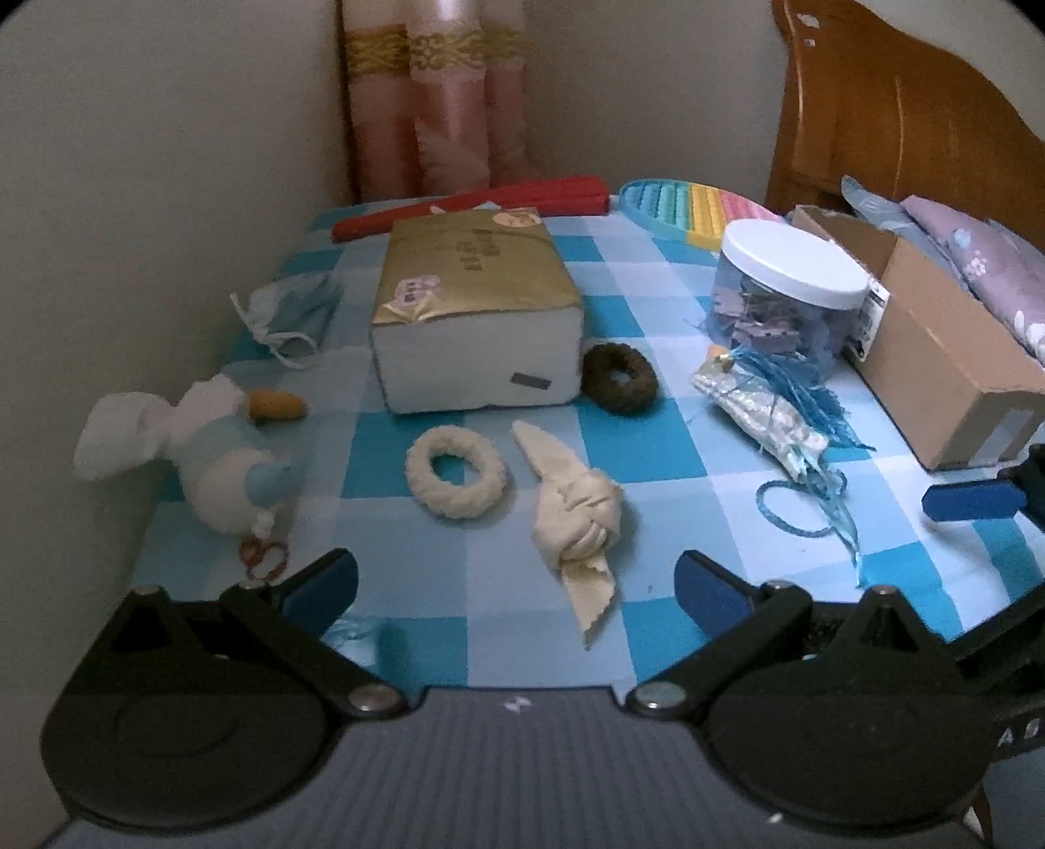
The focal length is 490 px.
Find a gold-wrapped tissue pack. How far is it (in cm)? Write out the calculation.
Position in the image: (474, 307)
Endpoints: (373, 315), (582, 304)
Span in pixels = sqrt((582 - 373)^2 + (315 - 304)^2) = 209 px
True span: about 8.9 cm
Distance = focal length * true span / span in pixels = 490 * 8.9 / 209 = 20.9 cm
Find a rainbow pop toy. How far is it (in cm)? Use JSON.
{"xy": [693, 206], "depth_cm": 45.5}
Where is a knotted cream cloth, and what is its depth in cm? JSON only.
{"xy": [575, 516], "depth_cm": 16.5}
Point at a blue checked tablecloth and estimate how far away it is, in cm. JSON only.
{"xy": [458, 627], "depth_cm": 15.8}
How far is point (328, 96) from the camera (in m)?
0.432
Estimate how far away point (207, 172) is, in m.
0.227
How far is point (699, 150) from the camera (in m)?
0.999
